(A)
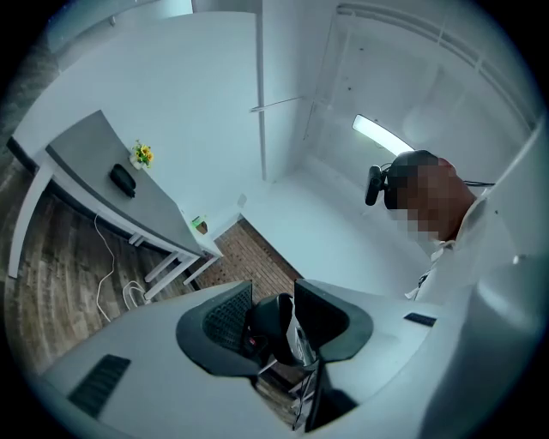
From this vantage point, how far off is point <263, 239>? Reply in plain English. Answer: It's roughly 2.14 m from the lens.
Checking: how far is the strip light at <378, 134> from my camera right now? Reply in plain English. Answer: The strip light at <378, 134> sits about 1.04 m away.
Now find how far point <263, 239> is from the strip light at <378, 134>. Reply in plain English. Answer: Looks like 2.13 m.
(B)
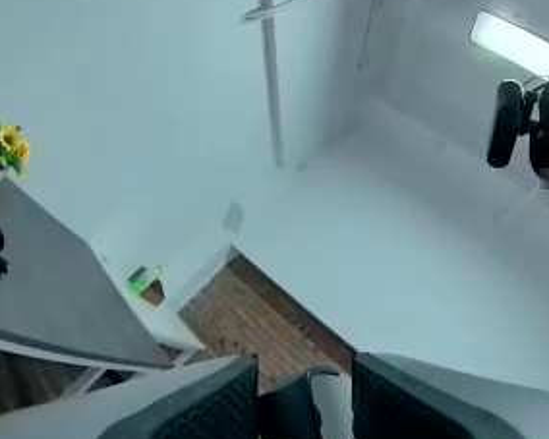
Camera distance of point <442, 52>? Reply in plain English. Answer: Roughly 1.67 m from the viewpoint.
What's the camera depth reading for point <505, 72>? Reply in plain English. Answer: Around 1.41 m.
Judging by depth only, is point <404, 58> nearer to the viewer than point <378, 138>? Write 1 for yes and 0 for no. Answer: 1
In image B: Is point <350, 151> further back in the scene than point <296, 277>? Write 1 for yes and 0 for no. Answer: 1
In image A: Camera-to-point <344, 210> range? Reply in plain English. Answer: Around 2.21 m.
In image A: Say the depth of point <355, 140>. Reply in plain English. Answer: The camera is 1.57 m from point <355, 140>.
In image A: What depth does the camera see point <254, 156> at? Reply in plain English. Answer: Approximately 1.73 m.
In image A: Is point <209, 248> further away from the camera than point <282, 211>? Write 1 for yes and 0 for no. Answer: 0
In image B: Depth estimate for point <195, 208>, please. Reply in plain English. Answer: Its depth is about 1.91 m.
